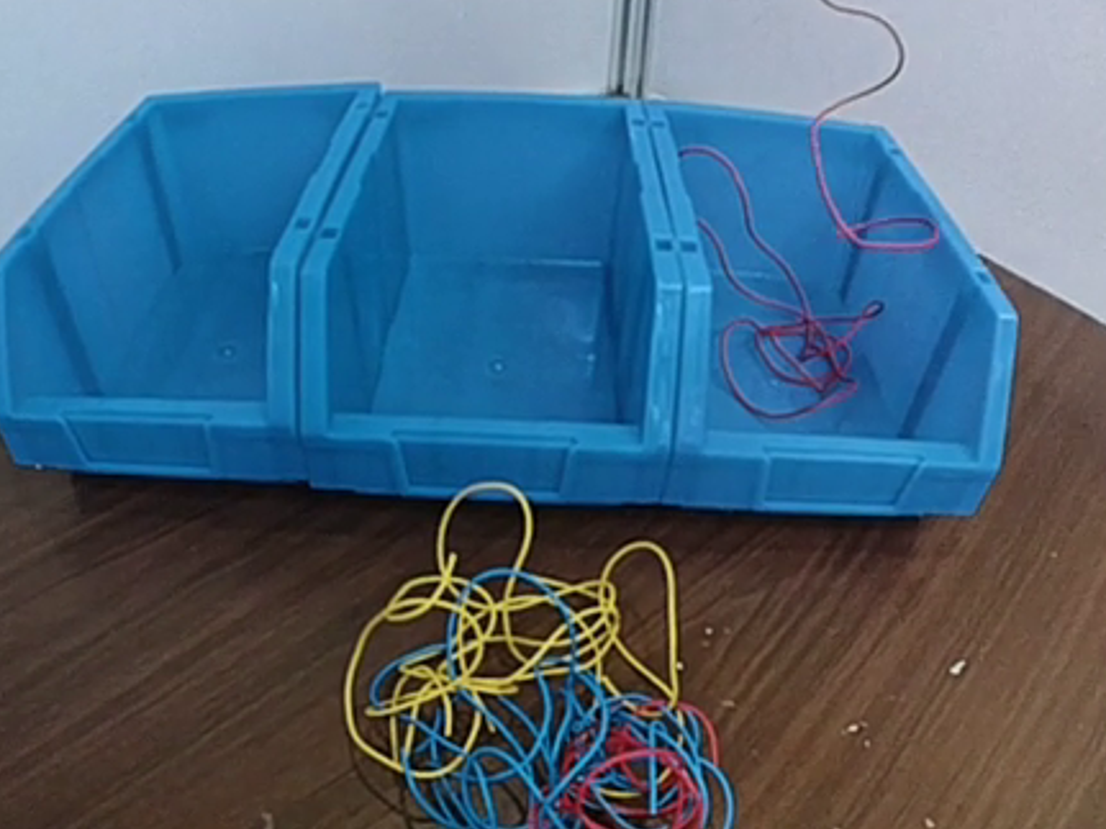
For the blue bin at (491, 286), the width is 5.9 inches.
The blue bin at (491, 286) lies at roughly 20.6 inches from the camera.
